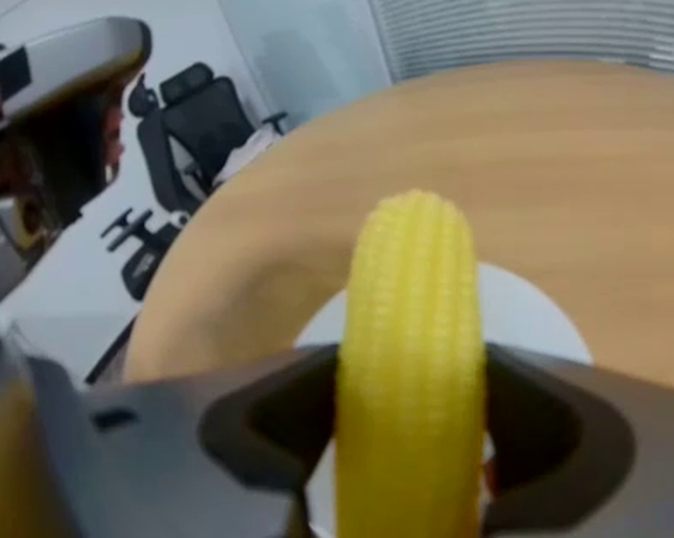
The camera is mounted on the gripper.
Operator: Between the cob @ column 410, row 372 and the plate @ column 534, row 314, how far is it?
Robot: 0.075 m
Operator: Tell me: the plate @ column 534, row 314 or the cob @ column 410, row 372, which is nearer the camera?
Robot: the cob
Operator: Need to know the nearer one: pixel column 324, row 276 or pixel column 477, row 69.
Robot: pixel column 324, row 276
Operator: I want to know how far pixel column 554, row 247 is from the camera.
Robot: 0.128 m
